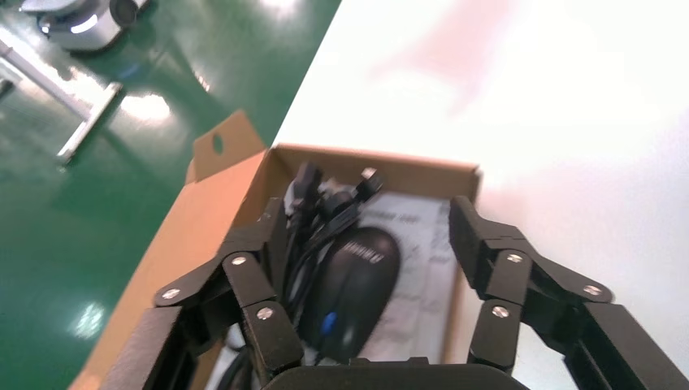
**Question:** In this image, would the box seen at (x=240, y=172) be right or left of the black mouse?
**Answer:** Left

**Question:** To reach the box seen at (x=240, y=172), which vertical direction in the picture must the black mouse travel?
**Answer:** Up

**Question:** Considering only width, is the black mouse too wide to pass between fingers opened to 7 cm? Return a boolean.
**Answer:** False

